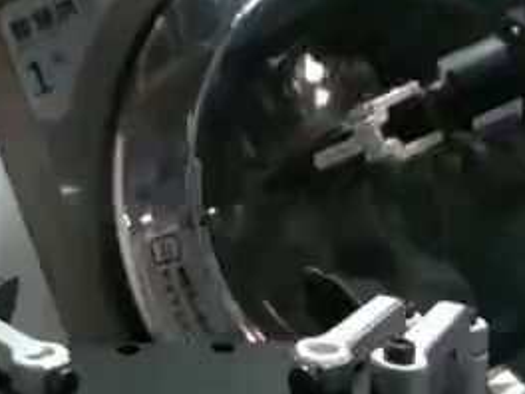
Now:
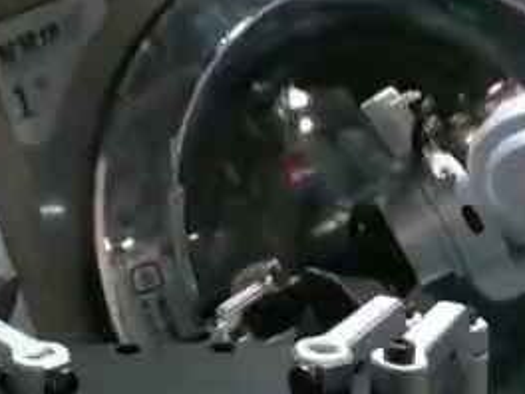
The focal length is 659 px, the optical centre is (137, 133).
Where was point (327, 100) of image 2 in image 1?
[344, 70]
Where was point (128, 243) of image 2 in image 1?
[147, 219]
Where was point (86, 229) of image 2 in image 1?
[105, 205]
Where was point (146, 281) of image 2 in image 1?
[166, 253]
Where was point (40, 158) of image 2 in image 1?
[58, 133]
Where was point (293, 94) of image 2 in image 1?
[309, 66]
